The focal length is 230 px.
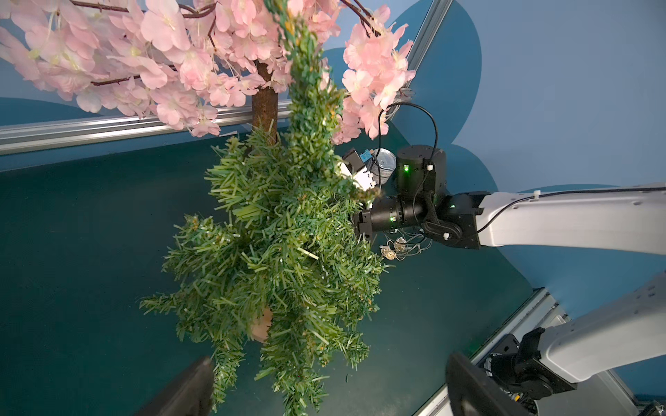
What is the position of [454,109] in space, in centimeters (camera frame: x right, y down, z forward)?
(37.3, -32.0, 69.2)

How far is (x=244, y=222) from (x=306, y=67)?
11.8 cm

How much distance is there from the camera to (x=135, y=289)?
0.39m

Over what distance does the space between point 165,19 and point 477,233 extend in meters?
0.41

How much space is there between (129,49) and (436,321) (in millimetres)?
618

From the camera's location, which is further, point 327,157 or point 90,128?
point 90,128

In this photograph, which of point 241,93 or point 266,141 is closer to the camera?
point 266,141

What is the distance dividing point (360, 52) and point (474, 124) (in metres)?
0.53

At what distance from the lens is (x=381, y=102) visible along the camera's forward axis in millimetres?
302

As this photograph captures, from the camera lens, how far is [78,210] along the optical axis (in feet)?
1.40

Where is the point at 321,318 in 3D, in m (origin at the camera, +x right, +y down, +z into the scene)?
(-0.006, 0.072, 0.192)

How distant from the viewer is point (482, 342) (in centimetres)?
51.0

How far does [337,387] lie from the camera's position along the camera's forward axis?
40.3 cm

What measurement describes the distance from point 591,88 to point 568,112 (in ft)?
0.15

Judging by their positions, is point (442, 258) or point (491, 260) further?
point (491, 260)

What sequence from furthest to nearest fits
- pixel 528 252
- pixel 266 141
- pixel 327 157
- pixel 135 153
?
pixel 528 252, pixel 135 153, pixel 266 141, pixel 327 157

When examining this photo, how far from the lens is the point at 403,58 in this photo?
0.953ft

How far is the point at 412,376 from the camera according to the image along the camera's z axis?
439mm

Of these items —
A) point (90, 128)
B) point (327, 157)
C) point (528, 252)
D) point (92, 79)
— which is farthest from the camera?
point (528, 252)

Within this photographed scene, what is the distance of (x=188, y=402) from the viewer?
2.86 inches

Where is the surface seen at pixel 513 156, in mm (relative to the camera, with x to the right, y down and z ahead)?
(484, -165, 609)

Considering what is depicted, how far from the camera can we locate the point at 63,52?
0.648 feet

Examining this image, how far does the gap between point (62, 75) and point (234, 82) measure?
0.14 meters
